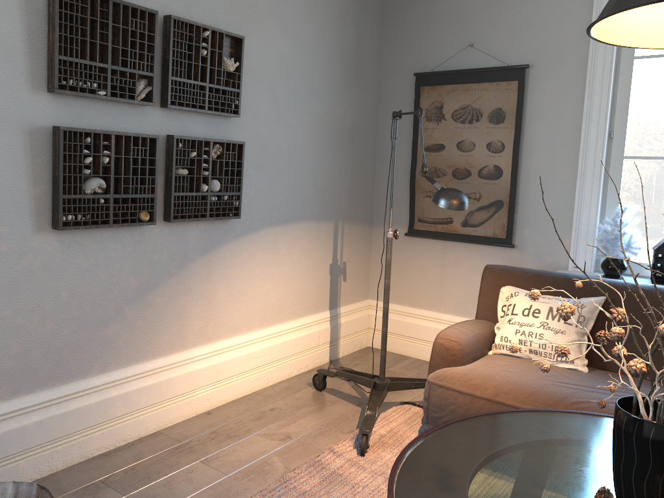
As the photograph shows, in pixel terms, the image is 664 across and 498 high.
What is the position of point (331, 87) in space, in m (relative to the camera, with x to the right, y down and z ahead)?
(0.00, -1.03, 3.75)

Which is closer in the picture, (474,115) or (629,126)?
(629,126)

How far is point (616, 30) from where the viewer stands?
4.82 feet

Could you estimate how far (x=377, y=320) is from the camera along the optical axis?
4313 mm

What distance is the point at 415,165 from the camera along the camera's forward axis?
13.2 feet

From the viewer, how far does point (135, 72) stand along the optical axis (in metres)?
2.51

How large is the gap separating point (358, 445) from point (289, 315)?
3.69 ft

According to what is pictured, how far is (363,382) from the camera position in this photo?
315 centimetres

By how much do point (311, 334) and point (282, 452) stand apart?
1176mm

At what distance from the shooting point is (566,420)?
78.2 inches

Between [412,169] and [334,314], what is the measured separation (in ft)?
3.79

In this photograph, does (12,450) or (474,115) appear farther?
(474,115)

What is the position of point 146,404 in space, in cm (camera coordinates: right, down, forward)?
(-89, 77, 277)

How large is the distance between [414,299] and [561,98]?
1.66 metres

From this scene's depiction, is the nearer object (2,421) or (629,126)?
(2,421)

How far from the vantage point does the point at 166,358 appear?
2.88 meters

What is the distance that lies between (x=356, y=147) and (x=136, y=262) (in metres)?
1.90

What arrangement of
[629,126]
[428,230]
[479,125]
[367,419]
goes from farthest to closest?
1. [428,230]
2. [479,125]
3. [629,126]
4. [367,419]

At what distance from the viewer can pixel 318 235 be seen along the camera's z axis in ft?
12.5

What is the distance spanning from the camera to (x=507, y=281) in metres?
3.12

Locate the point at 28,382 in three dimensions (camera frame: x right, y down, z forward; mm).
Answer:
(-1234, 558, 2341)

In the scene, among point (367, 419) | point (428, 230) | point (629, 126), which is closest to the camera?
point (367, 419)

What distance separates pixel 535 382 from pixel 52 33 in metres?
2.43
